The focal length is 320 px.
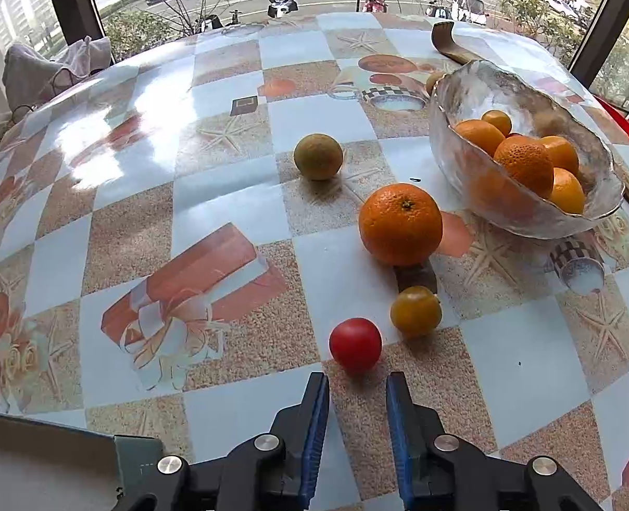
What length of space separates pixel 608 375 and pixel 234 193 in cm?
24.2

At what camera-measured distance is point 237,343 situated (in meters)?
0.14

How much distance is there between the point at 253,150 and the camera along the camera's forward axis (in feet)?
0.65

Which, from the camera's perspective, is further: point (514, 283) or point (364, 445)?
point (514, 283)

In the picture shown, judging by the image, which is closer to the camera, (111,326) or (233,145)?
(111,326)

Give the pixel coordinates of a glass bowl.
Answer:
(598, 203)

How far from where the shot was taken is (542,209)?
0.380 ft

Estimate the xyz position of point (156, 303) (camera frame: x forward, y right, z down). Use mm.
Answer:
(149, -82, 22)

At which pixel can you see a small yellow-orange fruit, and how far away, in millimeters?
[416,310], 124 millimeters

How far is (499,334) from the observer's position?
13.3cm

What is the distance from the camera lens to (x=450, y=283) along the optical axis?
0.15 meters

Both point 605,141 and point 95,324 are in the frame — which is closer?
point 95,324

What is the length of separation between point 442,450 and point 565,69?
0.49 metres

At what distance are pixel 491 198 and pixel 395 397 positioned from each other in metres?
0.10

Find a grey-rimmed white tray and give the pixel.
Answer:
(32, 484)

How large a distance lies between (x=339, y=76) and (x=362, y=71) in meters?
0.02

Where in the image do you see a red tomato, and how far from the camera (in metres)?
(355, 345), 0.120 metres

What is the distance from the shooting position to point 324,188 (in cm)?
17.8

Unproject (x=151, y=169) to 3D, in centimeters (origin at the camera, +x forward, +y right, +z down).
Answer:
(19.7, -11.3, -6.1)

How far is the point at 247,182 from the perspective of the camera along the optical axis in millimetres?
183

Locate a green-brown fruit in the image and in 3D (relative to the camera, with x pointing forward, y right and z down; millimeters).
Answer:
(318, 155), at (165, 1, -53)

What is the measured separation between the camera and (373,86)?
9.10 inches
